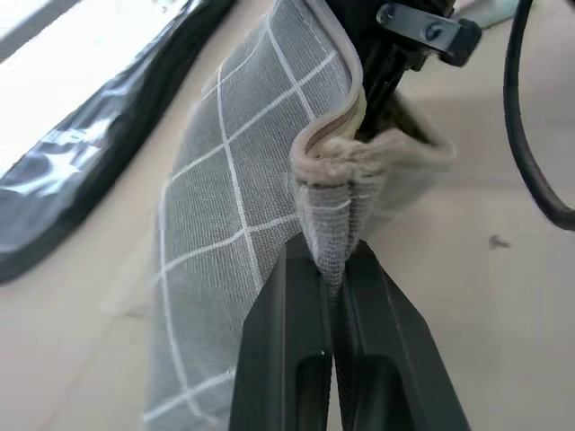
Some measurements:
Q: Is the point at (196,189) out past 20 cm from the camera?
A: no
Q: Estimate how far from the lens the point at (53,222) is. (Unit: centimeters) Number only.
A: 32.5
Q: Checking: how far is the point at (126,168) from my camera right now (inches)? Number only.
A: 14.2
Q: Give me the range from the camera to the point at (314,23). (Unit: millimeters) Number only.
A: 125
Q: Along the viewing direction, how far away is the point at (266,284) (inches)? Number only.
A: 2.8
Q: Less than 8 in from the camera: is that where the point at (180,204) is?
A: yes
